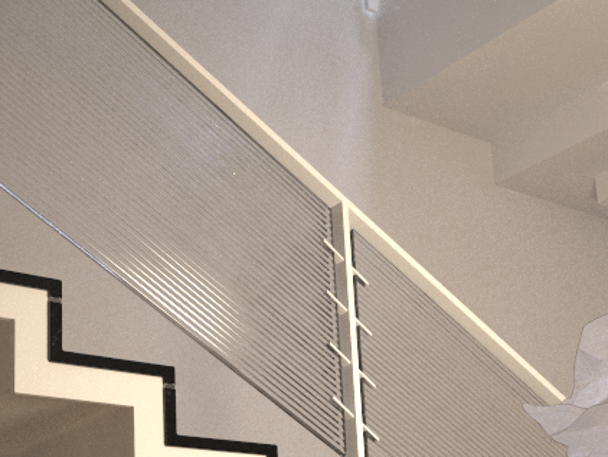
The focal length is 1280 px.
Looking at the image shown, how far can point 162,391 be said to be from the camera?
10.2ft

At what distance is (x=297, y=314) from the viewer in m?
3.36

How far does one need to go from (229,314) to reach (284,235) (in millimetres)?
310

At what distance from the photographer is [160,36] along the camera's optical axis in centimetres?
339

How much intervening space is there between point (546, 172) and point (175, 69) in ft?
8.04

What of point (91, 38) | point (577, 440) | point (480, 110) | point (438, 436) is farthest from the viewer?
point (480, 110)

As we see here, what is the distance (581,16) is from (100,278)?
1.95m

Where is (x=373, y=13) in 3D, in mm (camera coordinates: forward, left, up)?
(5405, -295, 878)

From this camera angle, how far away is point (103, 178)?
3144 mm

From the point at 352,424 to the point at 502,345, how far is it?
66 cm

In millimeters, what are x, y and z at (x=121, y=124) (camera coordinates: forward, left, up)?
(3232, 440, 247)

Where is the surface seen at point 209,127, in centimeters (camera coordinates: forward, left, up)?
(340, 24, 26)

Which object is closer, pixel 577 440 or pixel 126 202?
pixel 577 440

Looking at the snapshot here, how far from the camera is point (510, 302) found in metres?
5.35

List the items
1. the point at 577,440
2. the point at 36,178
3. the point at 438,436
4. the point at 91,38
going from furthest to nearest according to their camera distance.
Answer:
the point at 438,436
the point at 91,38
the point at 36,178
the point at 577,440

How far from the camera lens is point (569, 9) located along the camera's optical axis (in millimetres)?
4612

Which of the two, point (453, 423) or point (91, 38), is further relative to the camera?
point (453, 423)

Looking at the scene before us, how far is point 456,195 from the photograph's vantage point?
535cm

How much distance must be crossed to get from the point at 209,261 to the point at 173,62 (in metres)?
0.55

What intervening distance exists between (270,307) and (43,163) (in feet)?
2.19

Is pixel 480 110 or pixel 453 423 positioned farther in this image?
pixel 480 110

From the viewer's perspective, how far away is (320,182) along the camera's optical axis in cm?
356

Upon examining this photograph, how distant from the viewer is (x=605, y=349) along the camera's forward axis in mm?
1864
